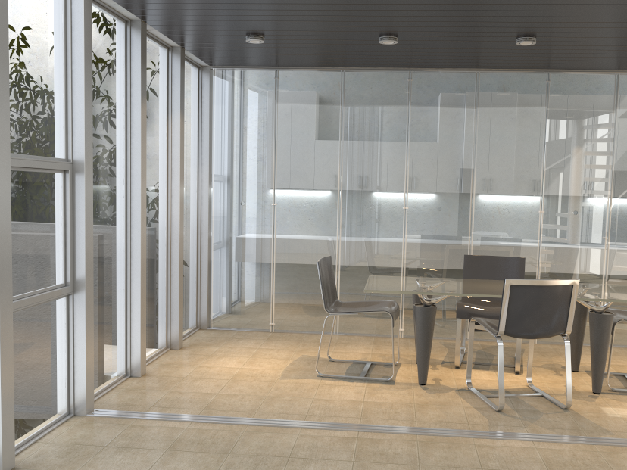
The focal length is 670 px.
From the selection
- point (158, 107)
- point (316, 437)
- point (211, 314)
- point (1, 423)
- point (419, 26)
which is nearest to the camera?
point (1, 423)

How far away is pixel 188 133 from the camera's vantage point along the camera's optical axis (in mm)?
6627

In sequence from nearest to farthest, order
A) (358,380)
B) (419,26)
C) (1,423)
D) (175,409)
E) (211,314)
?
1. (1,423)
2. (175,409)
3. (419,26)
4. (358,380)
5. (211,314)

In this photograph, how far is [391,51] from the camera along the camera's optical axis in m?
5.85

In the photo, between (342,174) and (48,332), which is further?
(342,174)

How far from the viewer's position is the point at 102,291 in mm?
4790

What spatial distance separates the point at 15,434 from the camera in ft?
12.3

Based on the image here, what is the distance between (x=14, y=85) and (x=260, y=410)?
247 centimetres

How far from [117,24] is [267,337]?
3240 mm

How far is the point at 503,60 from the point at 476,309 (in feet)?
7.54

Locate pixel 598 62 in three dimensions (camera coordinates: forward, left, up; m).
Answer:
(6.00, -2.57, 1.56)

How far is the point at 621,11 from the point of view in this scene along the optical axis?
172 inches

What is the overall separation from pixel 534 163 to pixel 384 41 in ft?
7.13

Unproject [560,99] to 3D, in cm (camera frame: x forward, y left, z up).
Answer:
(645, -240, 131)

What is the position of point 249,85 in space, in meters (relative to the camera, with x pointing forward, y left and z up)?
(6.84, 0.64, 1.51)

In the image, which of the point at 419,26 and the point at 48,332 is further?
the point at 419,26

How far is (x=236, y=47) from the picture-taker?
5.88 m

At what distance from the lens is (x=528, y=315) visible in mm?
4485

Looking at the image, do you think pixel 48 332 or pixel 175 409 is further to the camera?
pixel 175 409

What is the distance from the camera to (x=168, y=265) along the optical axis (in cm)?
609

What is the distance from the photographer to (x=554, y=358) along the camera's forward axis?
605 centimetres

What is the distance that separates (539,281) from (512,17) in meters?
1.81

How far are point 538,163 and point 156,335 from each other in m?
3.94
